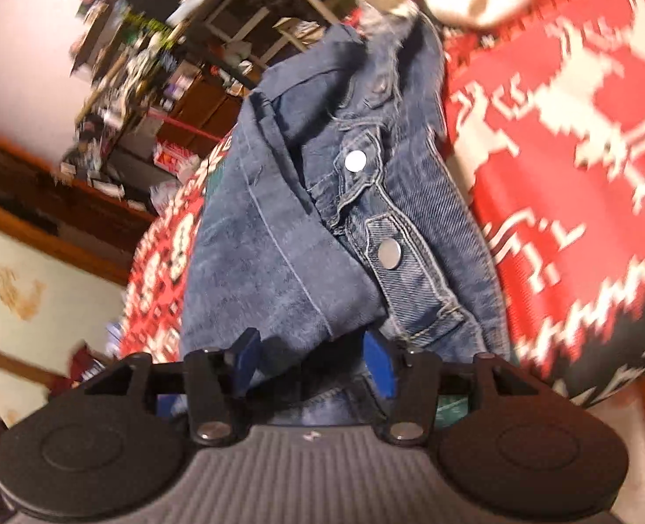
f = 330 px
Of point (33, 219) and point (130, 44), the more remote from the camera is point (33, 219).
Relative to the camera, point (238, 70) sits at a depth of 4.8 ft.
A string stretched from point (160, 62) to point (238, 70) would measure 1.4 ft.
